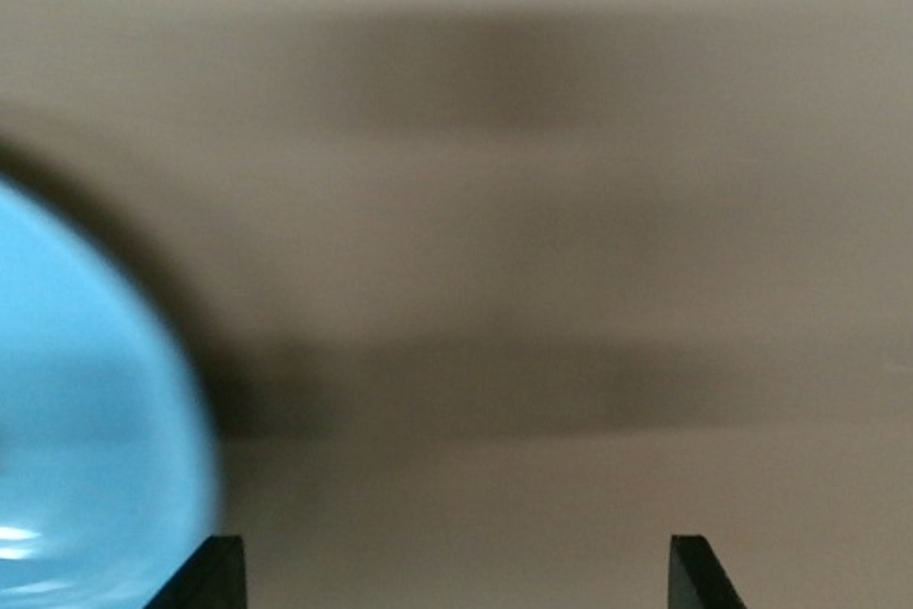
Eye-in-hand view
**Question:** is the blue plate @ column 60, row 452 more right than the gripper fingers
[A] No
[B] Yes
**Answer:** [A]

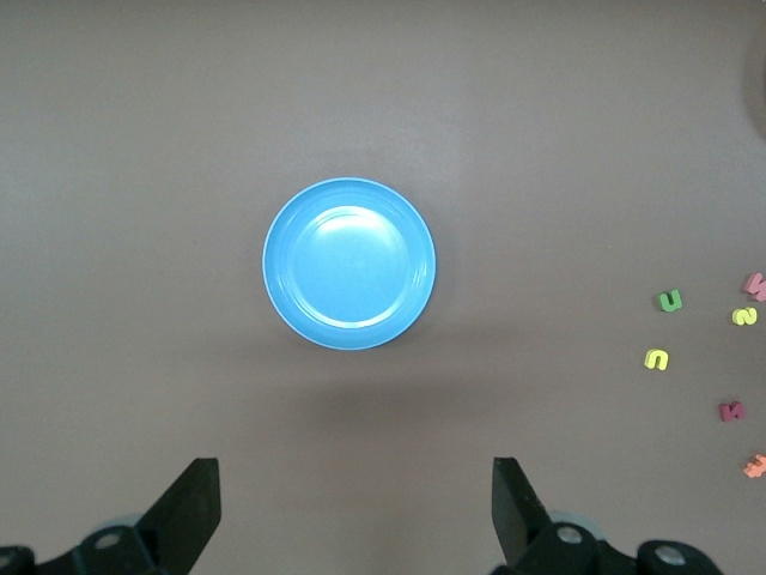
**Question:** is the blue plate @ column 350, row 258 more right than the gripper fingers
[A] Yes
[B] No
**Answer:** [B]

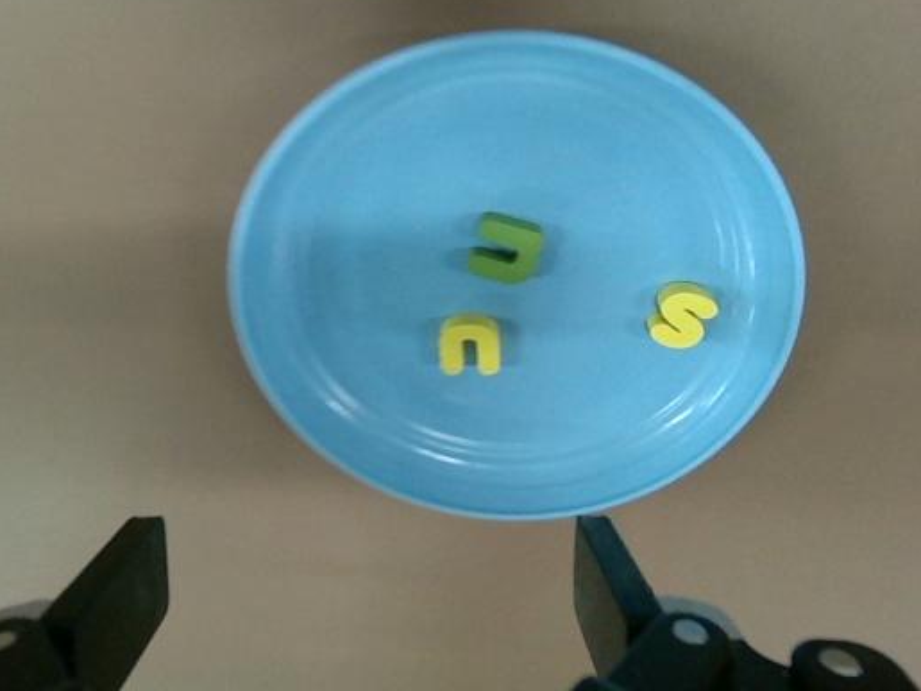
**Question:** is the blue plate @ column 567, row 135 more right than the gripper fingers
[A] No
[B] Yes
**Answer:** [B]

